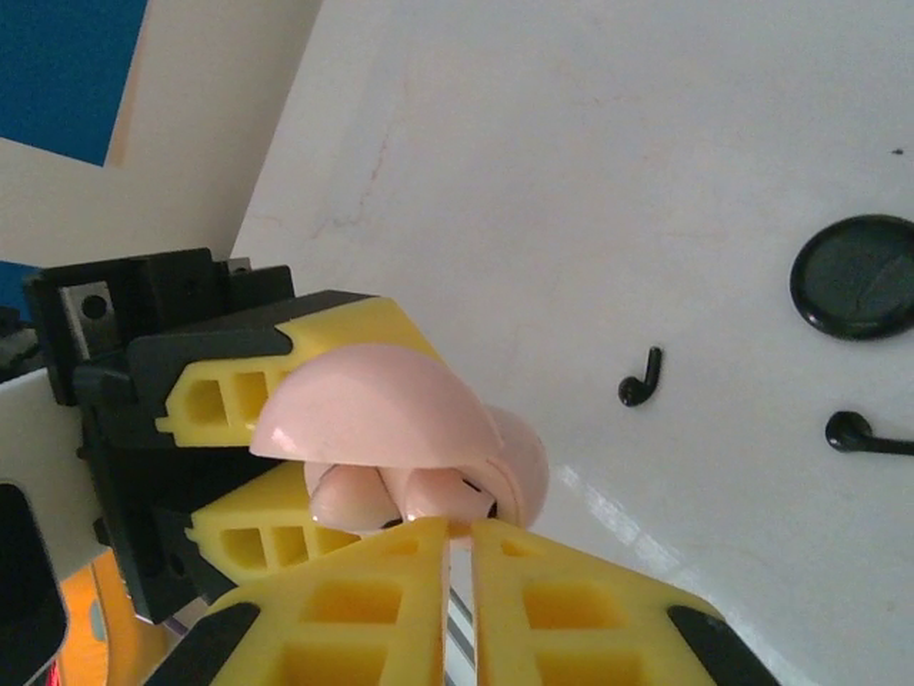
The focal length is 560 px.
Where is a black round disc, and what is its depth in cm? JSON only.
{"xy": [859, 276], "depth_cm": 21.4}
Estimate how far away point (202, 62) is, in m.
0.580
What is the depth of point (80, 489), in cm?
14.4
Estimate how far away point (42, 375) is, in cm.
14.0
